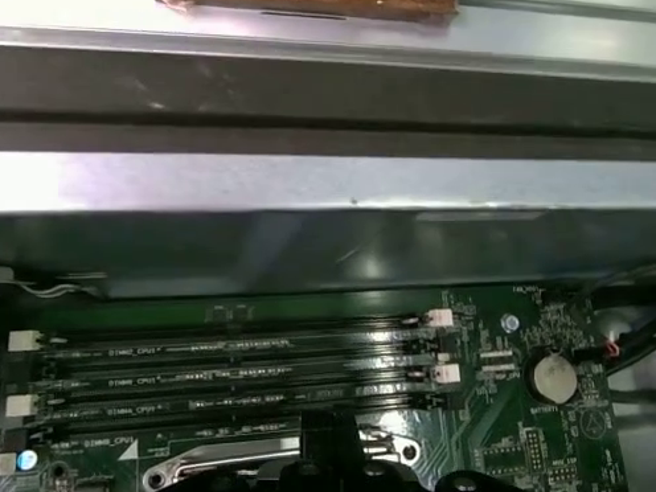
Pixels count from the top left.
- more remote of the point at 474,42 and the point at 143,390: the point at 474,42
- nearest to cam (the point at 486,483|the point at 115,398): the point at 486,483
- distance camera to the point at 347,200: 0.061 m
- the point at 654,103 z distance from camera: 0.074 m
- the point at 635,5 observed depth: 0.324 m
